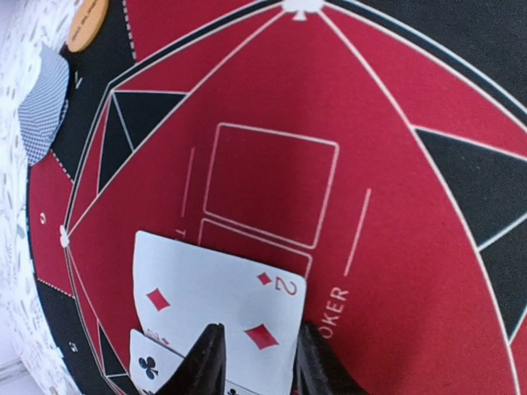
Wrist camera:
Q: I'm the arm. In my wrist camera, how far is the round board near (310, 139) above or below where I'm pointing?
A: up by 65mm
Q: I'm aiming for the round board near (310, 139): left or right from here?
A: right
Q: What's the distance to the round board near (310, 139) from the camera position?
A: 88mm
